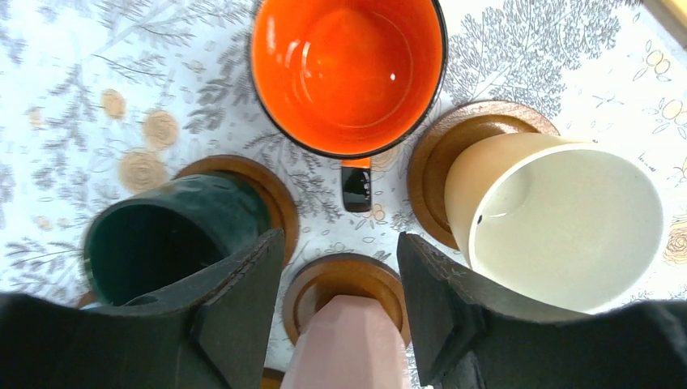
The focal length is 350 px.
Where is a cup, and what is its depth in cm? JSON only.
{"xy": [349, 54], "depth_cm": 22.9}
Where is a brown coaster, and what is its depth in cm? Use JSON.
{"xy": [478, 121], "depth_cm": 23.2}
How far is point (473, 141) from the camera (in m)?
0.237
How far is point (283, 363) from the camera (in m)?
0.315
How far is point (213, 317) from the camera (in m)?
0.072
